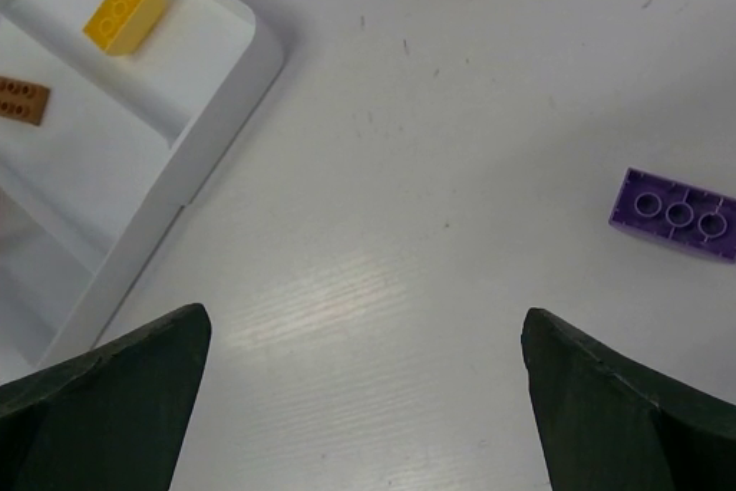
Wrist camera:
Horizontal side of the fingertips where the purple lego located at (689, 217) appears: right
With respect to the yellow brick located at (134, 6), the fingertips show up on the right side of the frame.
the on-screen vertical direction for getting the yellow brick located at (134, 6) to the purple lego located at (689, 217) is down
